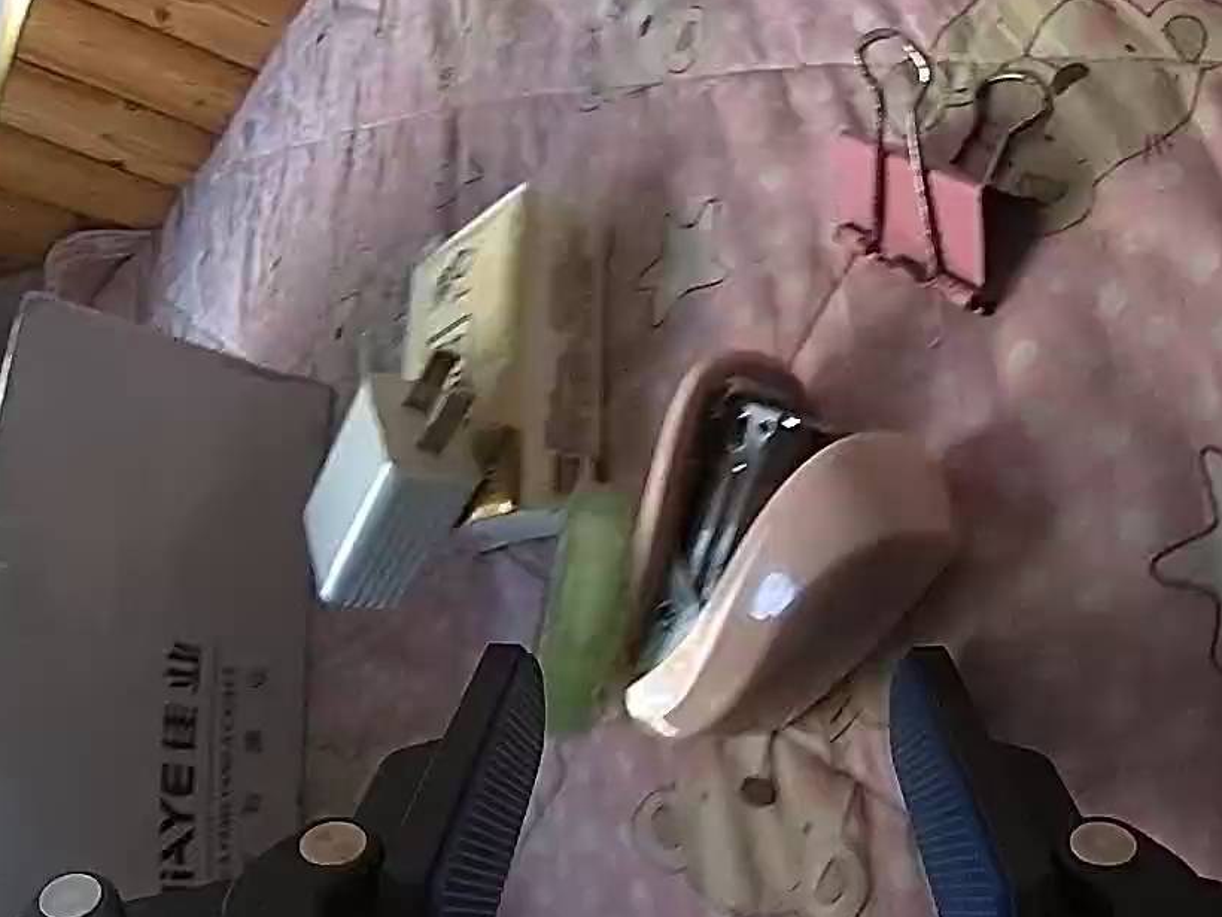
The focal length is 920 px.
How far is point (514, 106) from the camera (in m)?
0.27
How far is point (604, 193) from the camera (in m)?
0.22
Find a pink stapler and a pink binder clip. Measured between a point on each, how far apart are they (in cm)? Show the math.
Pink stapler: pixel (789, 539), depth ~ 11.8 cm
Pink binder clip: pixel (914, 215), depth ~ 13.7 cm
Gap in the image plane ~ 5.2 cm
Depth gap = 13.7 - 11.8 = 1.9 cm
Total distance = sqrt(gap in the image plane**2 + depth gap**2) = sqrt(5.2**2 + 1.9**2) = 5.5 cm
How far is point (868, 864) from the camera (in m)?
0.12
